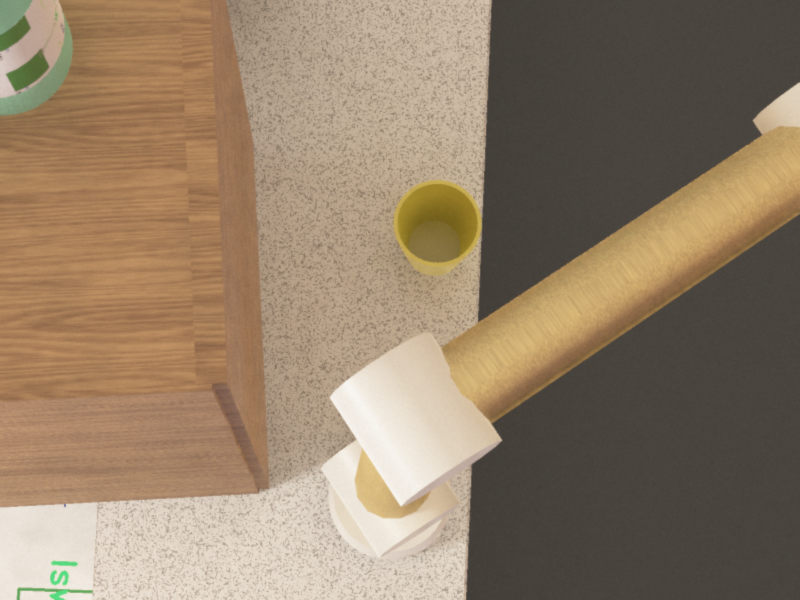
Q: How far off is the cup located at 437,226 from whoever took this picture? Use a full sentence.
A: The range from the camera to the cup located at 437,226 is 207 centimetres.
Q: Could you estimate how far the spot at pixel 71,251 is from the camera? Use a full sentence.
A: Relative to the camera, the spot at pixel 71,251 sits at a depth of 143 centimetres.
Q: What's the camera depth reading for the spot at pixel 122,217? Use a full sentence.
A: The photo places the spot at pixel 122,217 at a depth of 143 centimetres.
Q: Which has the larger depth value, the spot at pixel 114,17 or the spot at pixel 406,255? Use a full sentence.
A: As for the spot at pixel 114,17 and the spot at pixel 406,255, the farther away is the spot at pixel 406,255.
Q: Is the distance from the camera to the spot at pixel 90,452 greater than the distance to the spot at pixel 202,324? Write 1 for yes and 0 for no.
A: 1
Q: Depth reading at the spot at pixel 394,521? Use a full sentence.
A: The distance from the camera to the spot at pixel 394,521 is 189 centimetres.
